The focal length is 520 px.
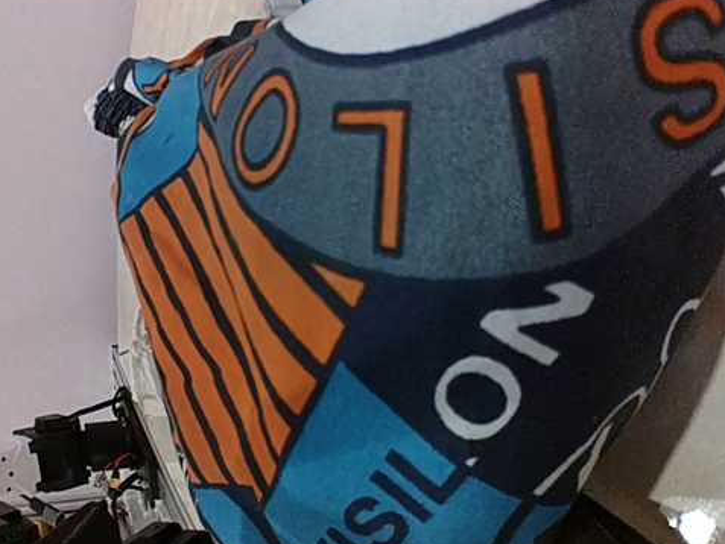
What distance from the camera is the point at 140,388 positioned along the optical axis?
54.3 cm

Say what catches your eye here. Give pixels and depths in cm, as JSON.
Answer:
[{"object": "garment", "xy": [449, 286], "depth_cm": 6.7}]

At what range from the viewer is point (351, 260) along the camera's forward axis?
2.90 inches

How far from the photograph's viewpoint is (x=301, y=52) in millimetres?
78

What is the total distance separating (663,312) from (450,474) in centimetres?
3.9

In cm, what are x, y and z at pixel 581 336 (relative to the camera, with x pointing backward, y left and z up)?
(-6.5, -2.9, -0.9)

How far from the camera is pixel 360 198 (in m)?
0.072

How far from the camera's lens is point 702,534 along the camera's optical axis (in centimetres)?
8.1

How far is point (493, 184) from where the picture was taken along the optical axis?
0.208ft

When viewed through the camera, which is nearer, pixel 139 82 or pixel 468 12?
pixel 468 12

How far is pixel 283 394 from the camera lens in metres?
0.084

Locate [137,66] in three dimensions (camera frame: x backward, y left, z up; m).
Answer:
(-0.186, 0.091, 0.084)

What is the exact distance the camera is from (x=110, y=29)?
62.9 cm

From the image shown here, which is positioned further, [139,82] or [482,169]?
[139,82]

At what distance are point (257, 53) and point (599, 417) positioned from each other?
0.082 m

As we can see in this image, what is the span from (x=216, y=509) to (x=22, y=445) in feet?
1.640

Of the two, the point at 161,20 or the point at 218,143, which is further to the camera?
the point at 161,20

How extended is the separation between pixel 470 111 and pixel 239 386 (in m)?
0.063
